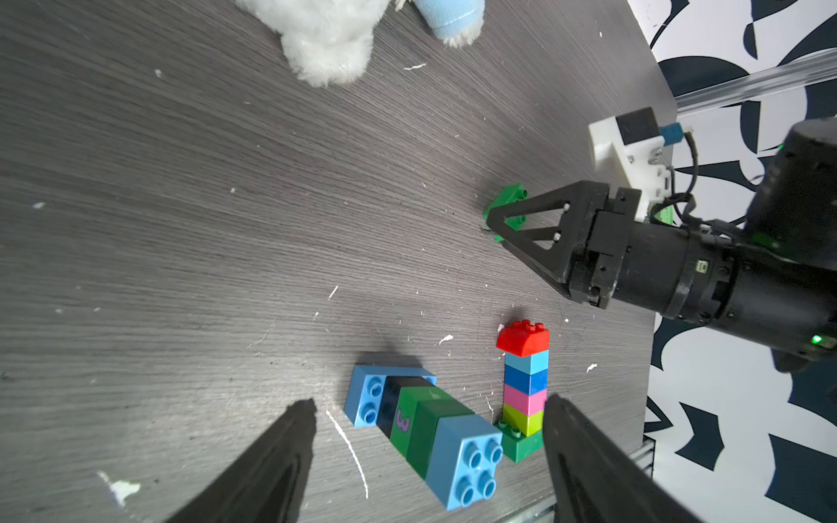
To bring the tool in line with the light blue brick at [533, 364], nudge it right.
Measured along the approach axis, the fingertips are short of the green brick at [431, 411] by 1.9 in.
For the fingertips to be even with the light blue brick at [533, 364], the arm must advance 5.8 in.
